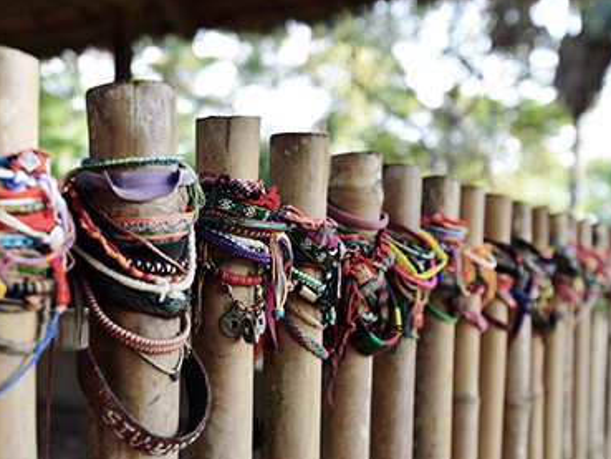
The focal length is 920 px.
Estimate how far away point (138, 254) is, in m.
0.527
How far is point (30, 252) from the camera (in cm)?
47.4
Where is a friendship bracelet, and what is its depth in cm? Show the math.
Position in the image: (126, 418)
Edge pixels: (83, 391), (207, 420)
Apparent span = √((207 - 83)² + (420 - 391)²) = 127 px
Actual span ≈ 7.5 cm
Depth = focal length × actual span / apparent span = 920 × 7.5 / 127 = 54.3 cm
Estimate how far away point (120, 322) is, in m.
0.546
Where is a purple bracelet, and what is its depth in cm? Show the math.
Position in the image: (136, 183)
Edge pixels: (76, 181), (192, 181)
Apparent span = 192 - 76 = 116 px
Actual span ≈ 6.6 cm
Depth = focal length × actual span / apparent span = 920 × 6.6 / 116 = 52.3 cm
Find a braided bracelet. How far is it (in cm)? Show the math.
Position in the image: (134, 337)
Edge pixels: (88, 307), (179, 347)
Apparent span = √((179 - 88)² + (347 - 307)²) = 99 px
Actual span ≈ 5.8 cm
Depth = focal length × actual span / apparent span = 920 × 5.8 / 99 = 53.9 cm
